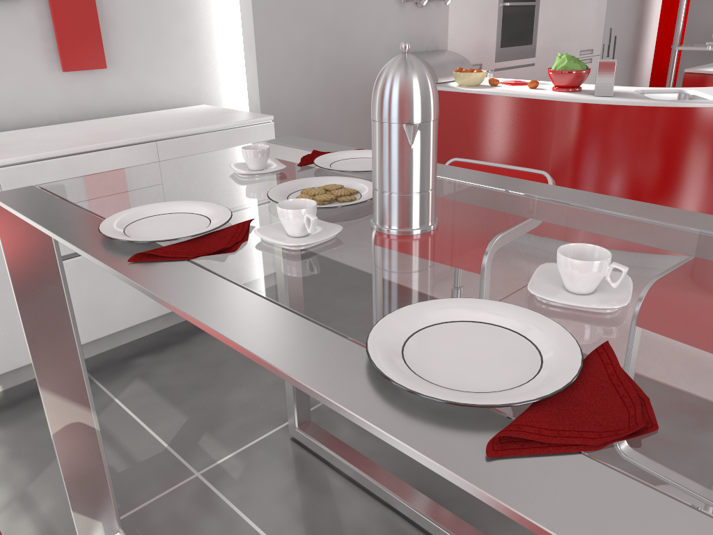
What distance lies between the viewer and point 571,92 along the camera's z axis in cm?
340

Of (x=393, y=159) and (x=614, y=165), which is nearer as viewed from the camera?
(x=393, y=159)

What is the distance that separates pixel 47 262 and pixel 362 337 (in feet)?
3.15

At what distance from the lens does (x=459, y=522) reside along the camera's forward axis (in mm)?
1700

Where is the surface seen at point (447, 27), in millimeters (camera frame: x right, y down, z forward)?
(633, -1670, 4300)

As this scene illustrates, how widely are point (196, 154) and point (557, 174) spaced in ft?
7.74

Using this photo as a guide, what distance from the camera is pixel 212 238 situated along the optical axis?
97 centimetres

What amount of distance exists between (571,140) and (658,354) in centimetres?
286

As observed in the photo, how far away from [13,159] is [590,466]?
7.36ft

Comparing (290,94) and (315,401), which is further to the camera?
(290,94)

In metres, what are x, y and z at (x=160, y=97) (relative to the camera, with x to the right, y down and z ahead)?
(-1.01, -0.88, 3.19)

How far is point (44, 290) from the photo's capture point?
1368 mm

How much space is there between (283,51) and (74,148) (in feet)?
4.86

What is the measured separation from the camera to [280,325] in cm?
71

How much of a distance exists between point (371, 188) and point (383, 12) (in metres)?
3.02

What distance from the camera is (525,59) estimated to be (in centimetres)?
508

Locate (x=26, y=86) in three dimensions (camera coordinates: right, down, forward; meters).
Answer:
(-1.47, -0.80, 2.75)

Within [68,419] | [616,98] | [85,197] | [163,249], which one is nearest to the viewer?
[163,249]

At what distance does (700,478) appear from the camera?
0.47 meters

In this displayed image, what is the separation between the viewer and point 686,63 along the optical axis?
636 cm

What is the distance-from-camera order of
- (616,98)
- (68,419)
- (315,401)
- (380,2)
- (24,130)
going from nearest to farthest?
(68,419), (315,401), (24,130), (616,98), (380,2)

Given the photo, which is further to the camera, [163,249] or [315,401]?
[315,401]

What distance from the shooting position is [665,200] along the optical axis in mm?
3142
